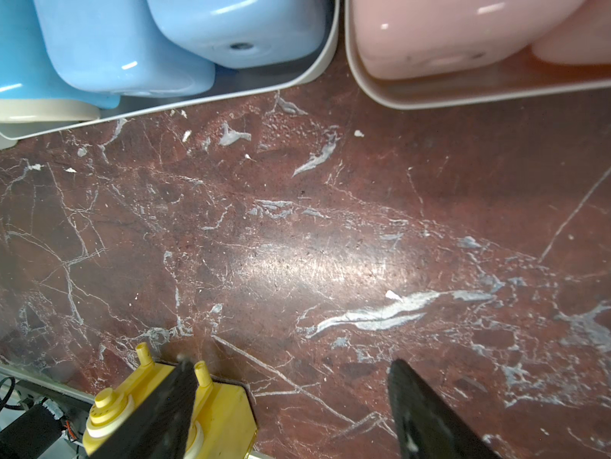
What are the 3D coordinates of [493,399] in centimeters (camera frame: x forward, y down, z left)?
(18.1, 10.6, -12.5)

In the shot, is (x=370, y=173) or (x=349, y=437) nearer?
(x=370, y=173)

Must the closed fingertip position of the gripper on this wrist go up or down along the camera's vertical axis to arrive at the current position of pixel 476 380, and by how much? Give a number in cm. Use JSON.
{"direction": "down", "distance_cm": 4.4}

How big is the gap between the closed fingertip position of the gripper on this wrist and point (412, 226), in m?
0.108

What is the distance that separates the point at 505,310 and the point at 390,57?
0.511ft

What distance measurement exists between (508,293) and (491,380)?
0.199 feet

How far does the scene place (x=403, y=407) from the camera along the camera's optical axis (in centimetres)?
8.7

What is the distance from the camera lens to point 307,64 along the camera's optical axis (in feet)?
0.380

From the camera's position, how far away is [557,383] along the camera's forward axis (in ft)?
0.546

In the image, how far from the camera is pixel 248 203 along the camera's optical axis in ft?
0.614

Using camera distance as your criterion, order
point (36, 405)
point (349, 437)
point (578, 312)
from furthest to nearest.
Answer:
point (36, 405), point (349, 437), point (578, 312)

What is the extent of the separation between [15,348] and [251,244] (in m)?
0.507

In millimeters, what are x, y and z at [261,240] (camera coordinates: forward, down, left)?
(194, 8, 34)

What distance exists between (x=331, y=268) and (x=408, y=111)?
0.102 m

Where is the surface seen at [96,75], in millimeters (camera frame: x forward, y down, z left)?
(97, -58, 84)

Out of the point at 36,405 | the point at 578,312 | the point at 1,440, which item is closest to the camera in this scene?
the point at 578,312

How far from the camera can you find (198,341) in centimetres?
25.3

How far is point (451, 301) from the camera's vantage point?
169mm

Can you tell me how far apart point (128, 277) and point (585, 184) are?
1.132 feet

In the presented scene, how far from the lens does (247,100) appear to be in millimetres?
164

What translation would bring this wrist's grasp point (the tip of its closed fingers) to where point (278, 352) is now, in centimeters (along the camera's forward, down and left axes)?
(13.0, 5.1, 1.9)

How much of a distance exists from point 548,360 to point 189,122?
0.888ft

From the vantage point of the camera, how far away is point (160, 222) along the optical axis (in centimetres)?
21.7

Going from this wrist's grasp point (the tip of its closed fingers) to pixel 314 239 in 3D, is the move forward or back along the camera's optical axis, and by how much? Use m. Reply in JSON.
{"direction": "forward", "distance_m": 0.086}

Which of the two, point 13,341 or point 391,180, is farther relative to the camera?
point 13,341

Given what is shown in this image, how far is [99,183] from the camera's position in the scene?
22.5 cm

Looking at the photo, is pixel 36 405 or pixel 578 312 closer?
pixel 578 312
